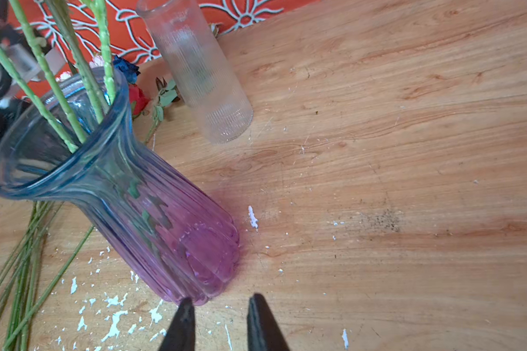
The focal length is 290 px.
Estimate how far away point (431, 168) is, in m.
0.295
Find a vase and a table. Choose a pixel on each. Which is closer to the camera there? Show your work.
Vase: pixel (158, 215), depth ≈ 22.7 cm
Table: pixel (448, 161), depth ≈ 29.3 cm
Compare the depths: 22.7 < 29.3
Answer: vase
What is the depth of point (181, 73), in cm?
36.6
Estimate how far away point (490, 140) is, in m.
0.290
